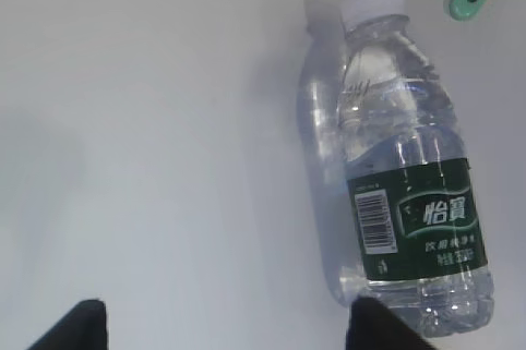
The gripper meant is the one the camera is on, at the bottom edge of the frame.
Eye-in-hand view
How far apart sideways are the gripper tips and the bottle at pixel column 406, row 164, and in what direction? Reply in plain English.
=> Maybe 3.5 in right.
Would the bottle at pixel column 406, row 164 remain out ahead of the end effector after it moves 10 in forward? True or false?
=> False
